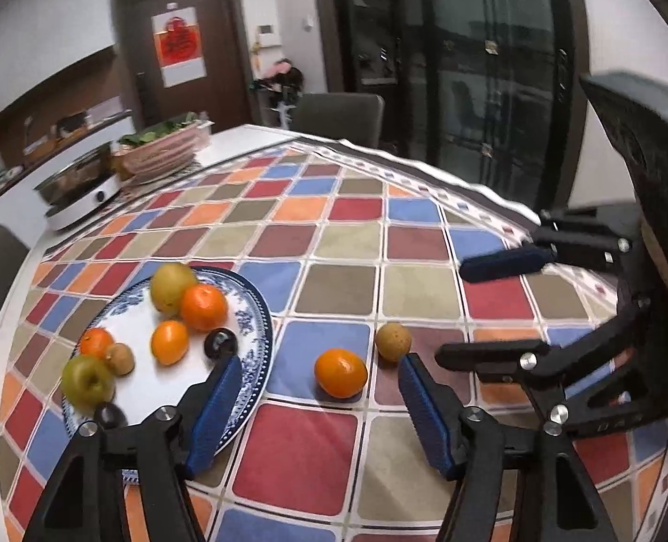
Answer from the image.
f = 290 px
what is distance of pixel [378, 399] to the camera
Somewhere near 17 centimetres.
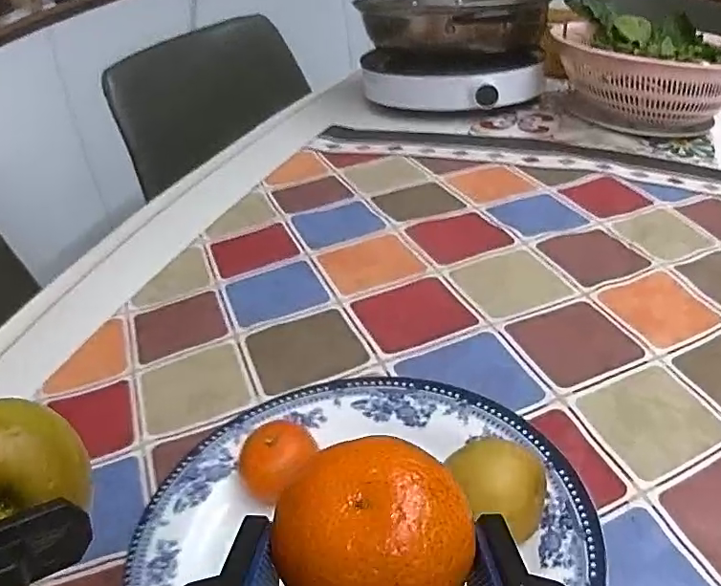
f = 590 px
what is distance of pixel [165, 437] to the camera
Somewhere near 33 centimetres.
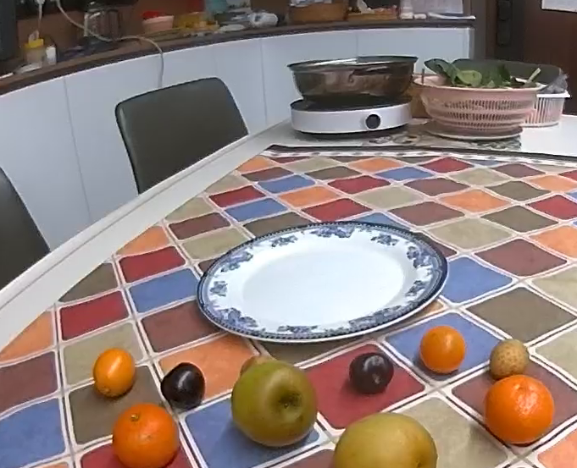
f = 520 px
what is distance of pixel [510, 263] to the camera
Somewhere near 45 centimetres.
